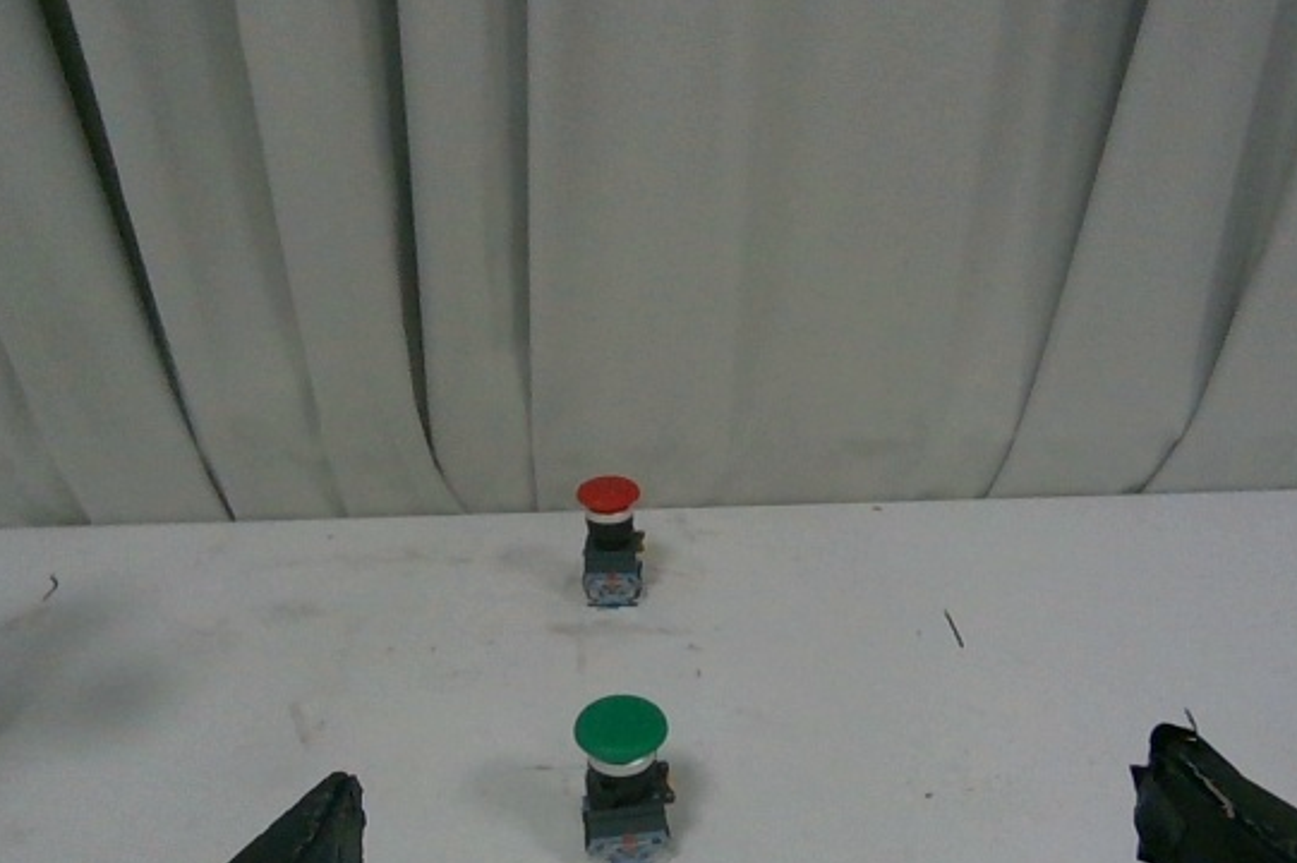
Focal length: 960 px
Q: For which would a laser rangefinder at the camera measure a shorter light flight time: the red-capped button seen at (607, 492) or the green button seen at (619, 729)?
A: the green button
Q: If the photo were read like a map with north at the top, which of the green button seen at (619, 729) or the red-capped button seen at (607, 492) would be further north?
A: the red-capped button
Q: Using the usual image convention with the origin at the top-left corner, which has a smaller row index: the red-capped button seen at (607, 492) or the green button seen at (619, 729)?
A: the red-capped button
